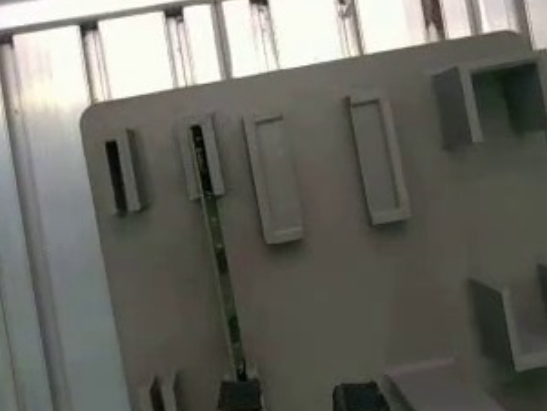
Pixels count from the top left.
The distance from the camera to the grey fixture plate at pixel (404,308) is 33.3 cm.
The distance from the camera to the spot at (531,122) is 31.2 cm.
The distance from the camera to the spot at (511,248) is 33.4 cm.
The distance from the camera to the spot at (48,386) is 33.5 cm.
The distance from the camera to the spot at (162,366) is 33.0 cm.
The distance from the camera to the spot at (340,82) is 32.4 cm.
